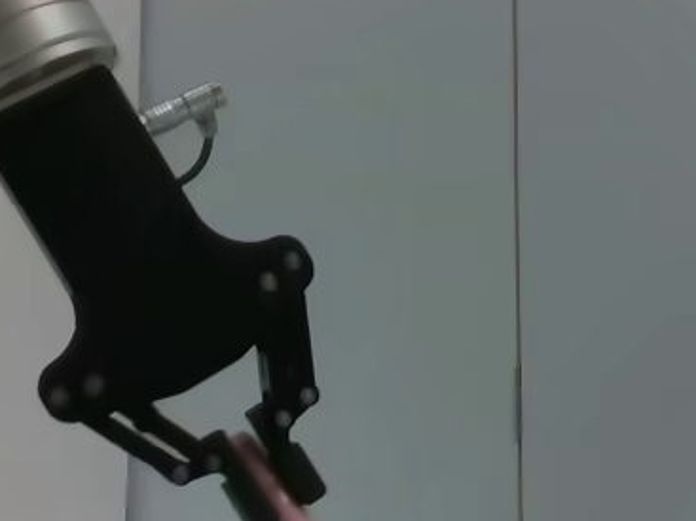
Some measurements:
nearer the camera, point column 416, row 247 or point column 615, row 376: point column 615, row 376
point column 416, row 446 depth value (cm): 77
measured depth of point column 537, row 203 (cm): 73
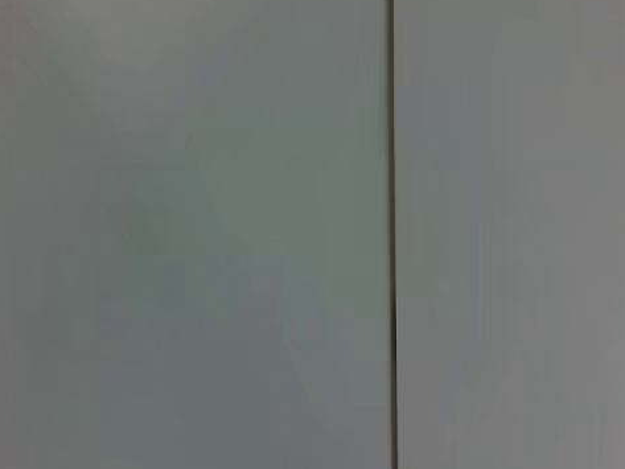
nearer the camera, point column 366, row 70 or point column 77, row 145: point column 366, row 70
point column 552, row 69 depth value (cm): 50
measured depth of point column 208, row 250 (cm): 60
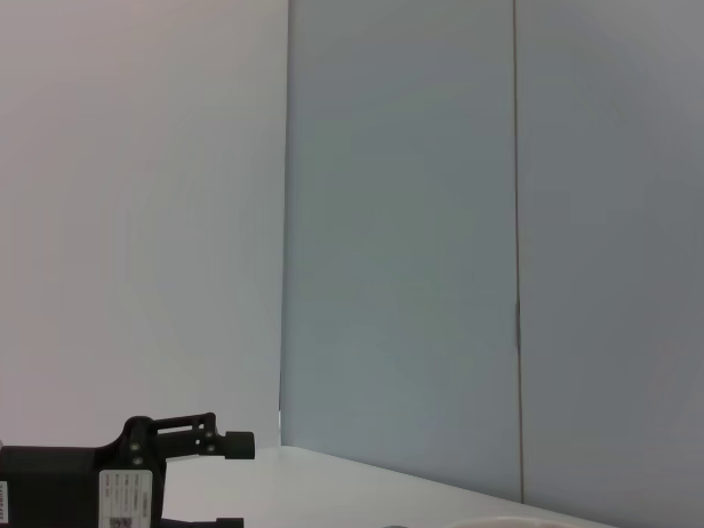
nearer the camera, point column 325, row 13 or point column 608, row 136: point column 608, row 136
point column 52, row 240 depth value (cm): 77
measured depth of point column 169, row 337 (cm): 86
